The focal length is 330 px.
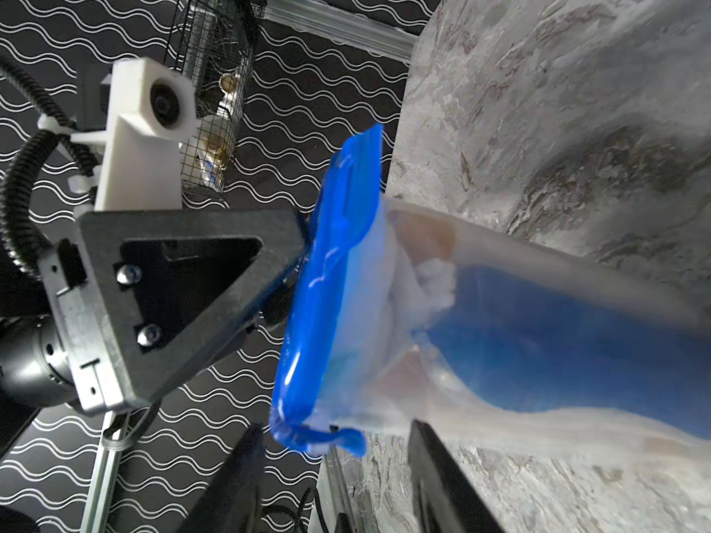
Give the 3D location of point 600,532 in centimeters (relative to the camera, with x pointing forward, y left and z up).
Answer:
(15.1, -10.3, -10.4)

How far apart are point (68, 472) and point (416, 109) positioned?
0.803 meters

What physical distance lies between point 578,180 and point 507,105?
117 mm

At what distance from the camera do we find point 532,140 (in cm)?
24.0

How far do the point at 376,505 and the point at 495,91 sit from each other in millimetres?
415

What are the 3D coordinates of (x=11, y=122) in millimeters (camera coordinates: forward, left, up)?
(516, 571, 224)

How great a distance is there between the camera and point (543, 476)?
18.2 cm

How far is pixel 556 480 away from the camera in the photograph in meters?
0.175

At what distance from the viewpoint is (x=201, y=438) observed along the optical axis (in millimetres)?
607

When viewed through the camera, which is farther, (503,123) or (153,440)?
(153,440)

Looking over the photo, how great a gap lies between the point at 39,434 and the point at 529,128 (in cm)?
80.4

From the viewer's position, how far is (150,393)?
0.115 m

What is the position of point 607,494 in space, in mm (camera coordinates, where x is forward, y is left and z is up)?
(151, -106, -90)

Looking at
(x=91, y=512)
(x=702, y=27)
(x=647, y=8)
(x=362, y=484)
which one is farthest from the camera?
(x=91, y=512)

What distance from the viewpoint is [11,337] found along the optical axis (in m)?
0.181

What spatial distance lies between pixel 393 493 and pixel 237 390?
14.79 inches

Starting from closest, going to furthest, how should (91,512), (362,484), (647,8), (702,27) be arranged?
(702,27) → (647,8) → (362,484) → (91,512)

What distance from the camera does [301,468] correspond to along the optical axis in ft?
2.138

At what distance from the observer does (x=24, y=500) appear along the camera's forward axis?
0.541m

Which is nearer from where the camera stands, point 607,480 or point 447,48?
point 607,480

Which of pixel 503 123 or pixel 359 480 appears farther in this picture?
pixel 359 480

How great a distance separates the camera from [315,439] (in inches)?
4.05

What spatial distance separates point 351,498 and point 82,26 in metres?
0.827
